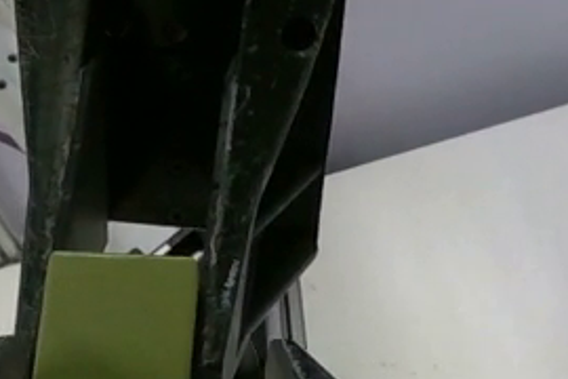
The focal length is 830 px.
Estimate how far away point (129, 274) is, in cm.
16.7
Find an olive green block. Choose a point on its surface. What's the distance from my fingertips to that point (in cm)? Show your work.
Where the fingertips would meet: pixel (141, 357), depth ~ 14.9 cm
Olive green block: pixel (120, 310), depth ~ 16.4 cm
Forward = object depth - fingertip depth = 16.4 - 14.9 = 1.5 cm
Right of the fingertips ~ -0.5 cm
Down from the fingertips ~ -0.7 cm
Total distance = sqrt(forward**2 + right**2 + down**2) = sqrt(1.5**2 + (-0.5)**2 + (-0.7)**2) = 1.7 cm
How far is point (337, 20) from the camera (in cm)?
19.8
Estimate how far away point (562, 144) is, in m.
0.707
